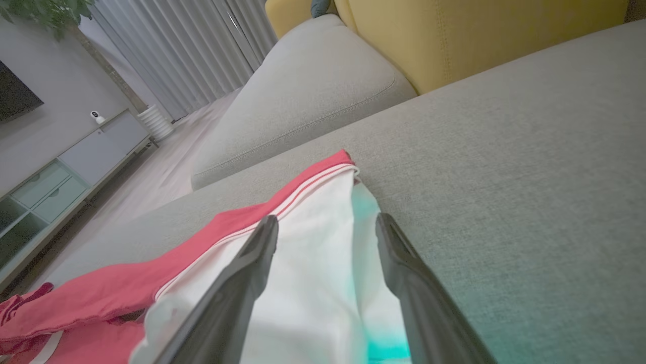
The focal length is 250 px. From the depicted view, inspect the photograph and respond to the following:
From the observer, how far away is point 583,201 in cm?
12.7

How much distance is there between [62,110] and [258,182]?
324.8 centimetres

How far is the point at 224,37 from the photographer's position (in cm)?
311.0

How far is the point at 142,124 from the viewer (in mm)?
2787

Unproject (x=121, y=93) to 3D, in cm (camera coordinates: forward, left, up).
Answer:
(295.2, 246.0, 132.9)

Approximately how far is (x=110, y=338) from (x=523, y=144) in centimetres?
33.9

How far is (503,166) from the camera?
0.164 metres

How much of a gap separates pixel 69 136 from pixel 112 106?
70.4 centimetres

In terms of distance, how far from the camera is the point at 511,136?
18.0 centimetres

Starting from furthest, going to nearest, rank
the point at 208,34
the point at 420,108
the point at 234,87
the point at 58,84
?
the point at 234,87 > the point at 208,34 > the point at 58,84 > the point at 420,108

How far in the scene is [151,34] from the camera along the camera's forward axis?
302.5 centimetres

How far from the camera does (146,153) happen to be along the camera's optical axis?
2891mm

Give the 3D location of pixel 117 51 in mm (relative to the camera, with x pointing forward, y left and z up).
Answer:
(3029, 2611, 1911)

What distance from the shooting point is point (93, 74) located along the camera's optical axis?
2.675 metres

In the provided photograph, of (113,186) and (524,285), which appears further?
(113,186)

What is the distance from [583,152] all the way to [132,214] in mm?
2024

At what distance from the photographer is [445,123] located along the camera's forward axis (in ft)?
0.750

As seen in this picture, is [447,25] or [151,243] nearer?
[151,243]

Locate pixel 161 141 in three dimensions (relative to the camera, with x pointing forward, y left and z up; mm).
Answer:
(3068, 2022, 759)

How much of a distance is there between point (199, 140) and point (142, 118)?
125.4 centimetres

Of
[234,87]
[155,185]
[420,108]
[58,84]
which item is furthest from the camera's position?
[234,87]

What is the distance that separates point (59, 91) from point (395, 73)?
11.046 ft

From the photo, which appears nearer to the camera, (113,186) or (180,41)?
(113,186)
